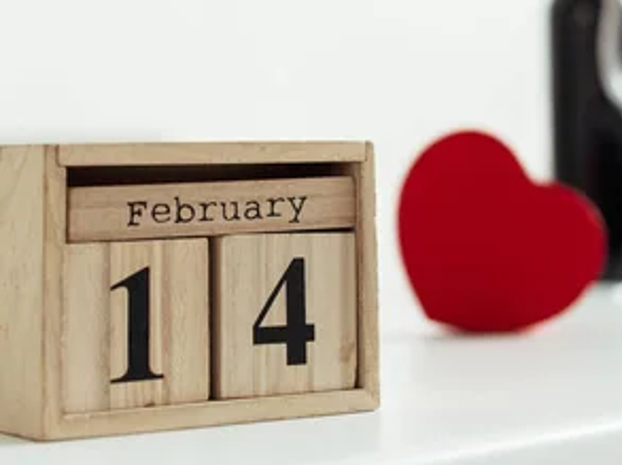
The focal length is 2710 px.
Prompt: Tell me the distance from the viewpoint to the wine bottle at (584, 92).
[A] 1.5 feet
[B] 5.4 feet
[C] 2.9 feet
Response: B

Prompt: Which is closer to where the photo was taken from, the red plush heart at (493, 238) or the spot at (215, 272)?
[A] the red plush heart at (493, 238)
[B] the spot at (215, 272)
Response: B

Prompt: is the spot at (64, 207) more distant from the lens than the spot at (285, 113)
[A] Yes
[B] No
Response: B

Prompt: Using depth, how far is the red plush heart at (493, 238) from the spot at (64, 207)?
[A] 2.0 feet
[B] 1.2 feet
Response: B

